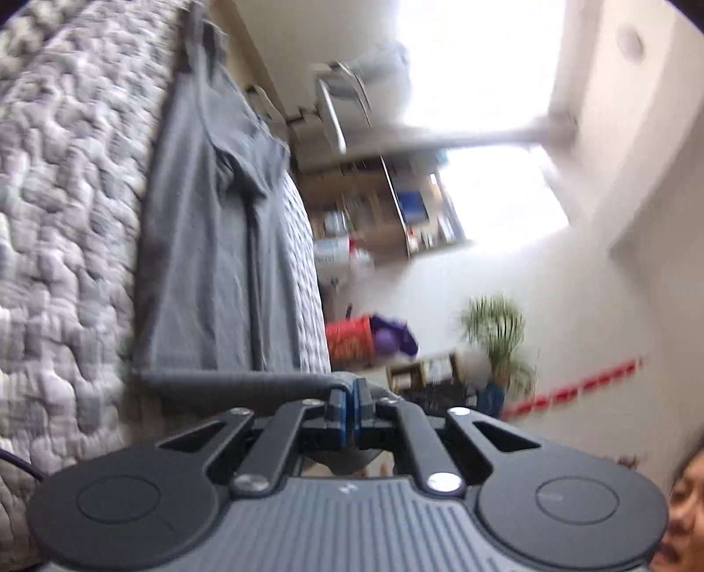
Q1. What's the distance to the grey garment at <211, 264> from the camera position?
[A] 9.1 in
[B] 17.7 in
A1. [A] 9.1 in

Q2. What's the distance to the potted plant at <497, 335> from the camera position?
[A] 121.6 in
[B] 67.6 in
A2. [B] 67.6 in

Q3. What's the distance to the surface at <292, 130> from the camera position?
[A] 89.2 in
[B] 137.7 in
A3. [A] 89.2 in

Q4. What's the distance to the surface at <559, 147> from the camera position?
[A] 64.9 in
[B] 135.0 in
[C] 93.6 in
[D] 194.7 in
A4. [C] 93.6 in

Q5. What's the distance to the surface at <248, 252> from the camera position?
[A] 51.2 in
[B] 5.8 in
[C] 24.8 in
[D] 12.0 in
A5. [D] 12.0 in

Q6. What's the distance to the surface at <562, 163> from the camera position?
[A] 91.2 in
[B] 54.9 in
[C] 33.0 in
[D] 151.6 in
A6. [A] 91.2 in

